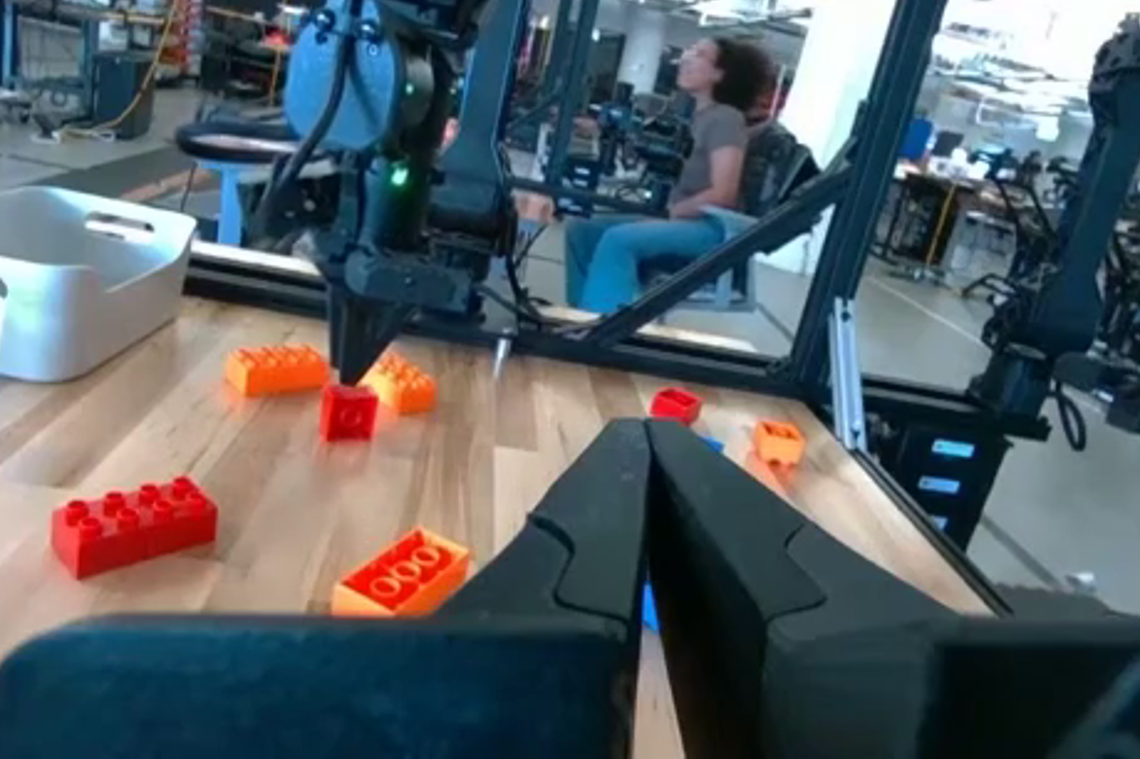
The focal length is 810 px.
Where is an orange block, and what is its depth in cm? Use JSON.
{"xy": [405, 584], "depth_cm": 37.6}
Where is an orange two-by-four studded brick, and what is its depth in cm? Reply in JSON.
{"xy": [397, 383], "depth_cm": 59.9}
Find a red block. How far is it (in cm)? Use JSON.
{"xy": [112, 532], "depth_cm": 36.6}
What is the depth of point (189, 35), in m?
4.27
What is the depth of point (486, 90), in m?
0.68
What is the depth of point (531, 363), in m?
0.75
